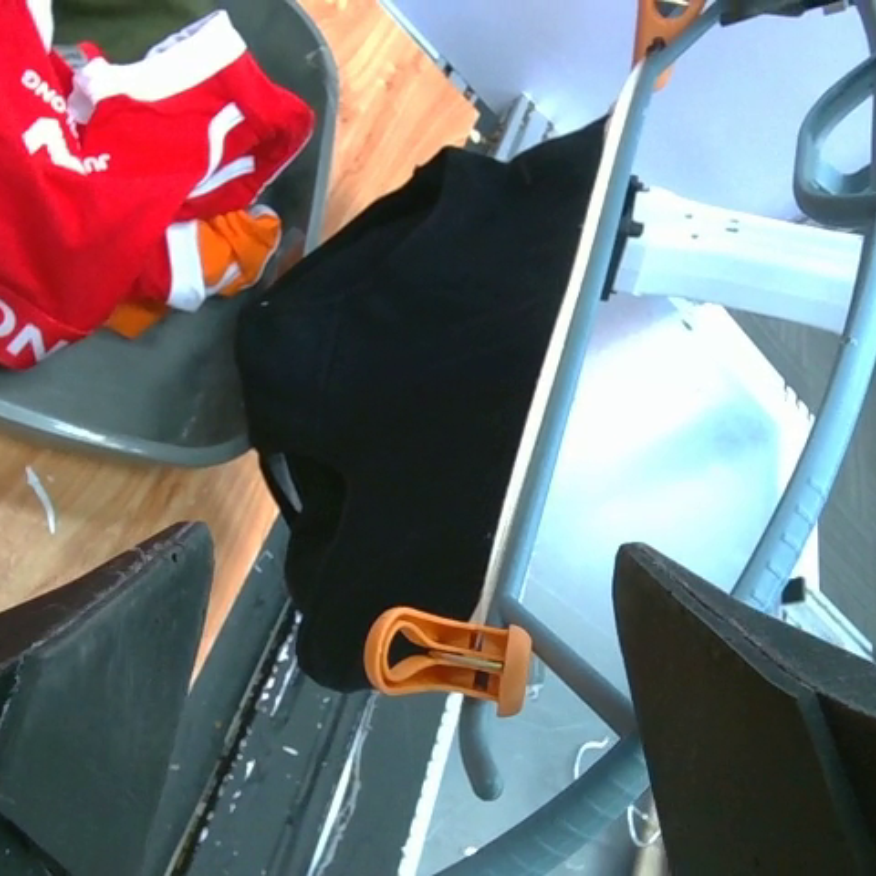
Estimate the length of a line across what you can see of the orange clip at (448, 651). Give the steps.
Actual size ≈ 1.7 cm
Edge pixels: (441, 691), (454, 621)
Size in pixels = sqrt((454 - 441)^2 + (691 - 621)^2) = 71 px
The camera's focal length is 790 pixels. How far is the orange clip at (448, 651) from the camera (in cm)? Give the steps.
Distance = focal length * actual size / size in pixels = 790 * 1.7 / 71 = 18.9 cm
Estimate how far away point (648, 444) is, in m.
0.767
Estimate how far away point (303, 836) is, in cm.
40.3
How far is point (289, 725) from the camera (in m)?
0.420
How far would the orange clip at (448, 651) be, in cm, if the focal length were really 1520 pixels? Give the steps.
Distance = focal length * actual size / size in pixels = 1520 * 1.7 / 71 = 36.4 cm
